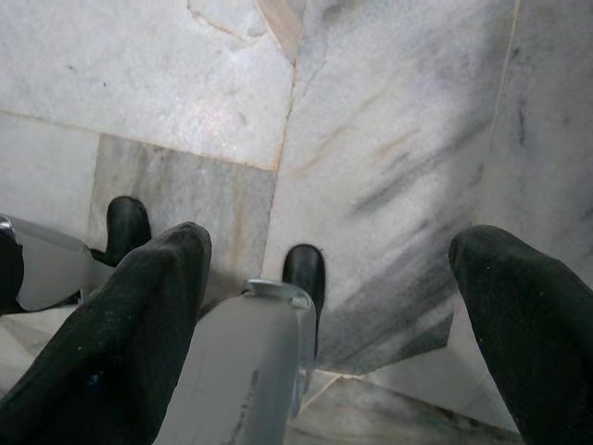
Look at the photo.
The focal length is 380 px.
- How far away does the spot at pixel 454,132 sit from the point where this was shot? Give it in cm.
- about 57.1 centimeters
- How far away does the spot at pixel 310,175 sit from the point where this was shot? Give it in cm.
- about 60.0 centimeters
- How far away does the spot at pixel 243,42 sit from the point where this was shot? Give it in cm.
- about 59.3 centimeters
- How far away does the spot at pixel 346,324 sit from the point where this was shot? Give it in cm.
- about 61.2 centimeters
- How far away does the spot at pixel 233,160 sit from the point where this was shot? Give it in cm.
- about 60.9 centimeters
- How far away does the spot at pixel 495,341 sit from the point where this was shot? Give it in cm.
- about 8.1 centimeters
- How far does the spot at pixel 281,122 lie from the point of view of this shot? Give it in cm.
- about 59.7 centimeters
